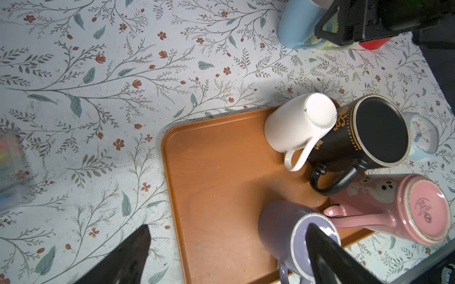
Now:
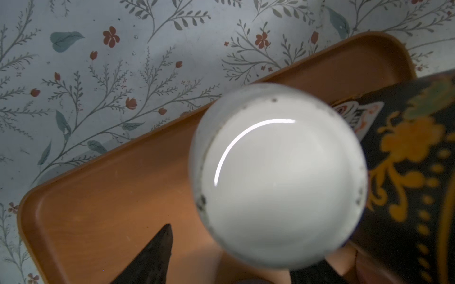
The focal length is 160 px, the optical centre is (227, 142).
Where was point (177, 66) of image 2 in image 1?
[254, 90]
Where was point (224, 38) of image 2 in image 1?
[275, 85]
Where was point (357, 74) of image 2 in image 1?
hidden
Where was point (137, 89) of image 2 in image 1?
[235, 94]
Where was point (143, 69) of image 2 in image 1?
[239, 87]
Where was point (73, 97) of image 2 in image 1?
[202, 89]
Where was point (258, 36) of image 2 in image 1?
[288, 88]
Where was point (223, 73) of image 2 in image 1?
[273, 98]
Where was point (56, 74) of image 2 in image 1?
[197, 77]
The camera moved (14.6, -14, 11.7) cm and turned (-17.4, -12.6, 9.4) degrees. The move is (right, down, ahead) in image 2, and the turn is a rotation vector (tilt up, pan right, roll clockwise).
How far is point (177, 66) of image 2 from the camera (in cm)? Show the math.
In image 1: (254, 90)
Lens distortion: small, but non-square pixels can throw off triangulation
Depth ≈ 15.1 cm
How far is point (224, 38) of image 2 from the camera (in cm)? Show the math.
In image 1: (275, 85)
Lens distortion: small, but non-square pixels can throw off triangulation
Depth ≈ 14.8 cm
